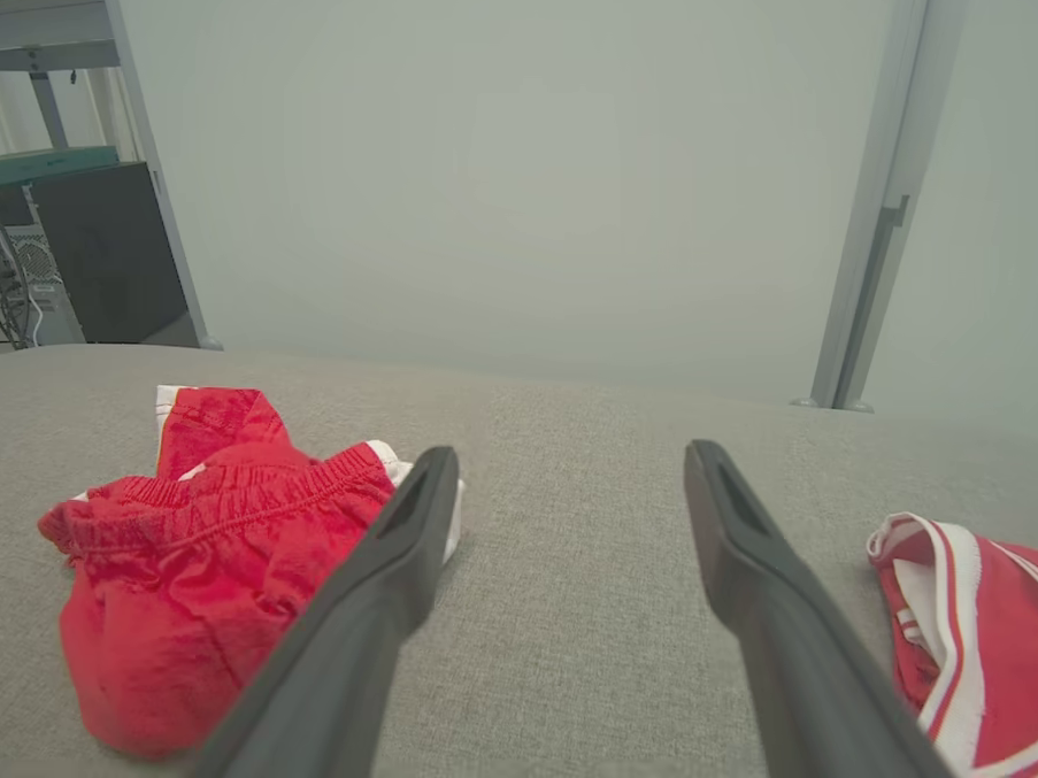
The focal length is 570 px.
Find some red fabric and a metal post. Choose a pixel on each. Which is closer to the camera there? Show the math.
Red fabric: at (208, 552), depth ~ 22.6 cm
Metal post: at (50, 107), depth ~ 155.1 cm
Compare the depths: 22.6 < 155.1
Closer: red fabric
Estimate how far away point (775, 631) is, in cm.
7.0
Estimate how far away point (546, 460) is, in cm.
36.5
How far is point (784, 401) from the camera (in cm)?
77.0
